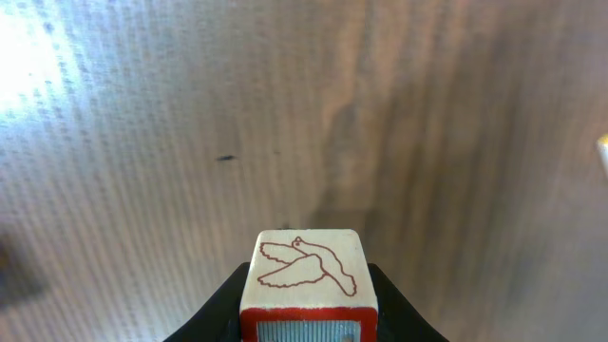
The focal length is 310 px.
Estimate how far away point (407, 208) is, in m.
0.131
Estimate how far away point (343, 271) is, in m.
0.075
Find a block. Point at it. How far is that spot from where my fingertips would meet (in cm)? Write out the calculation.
Where the fingertips would meet: at (303, 280), depth ≈ 9.5 cm
Block: at (309, 302), depth ≈ 6.6 cm
Forward = object depth - fingertip depth = 6.6 - 9.5 = -2.9 cm
Right of the fingertips ≈ 0.2 cm
Down from the fingertips ≈ -0.6 cm
Straight-line distance = √(forward² + right² + down²) = √((-2.9)² + 0.2² + (-0.6)²) = 3.0 cm
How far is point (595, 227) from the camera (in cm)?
14.8
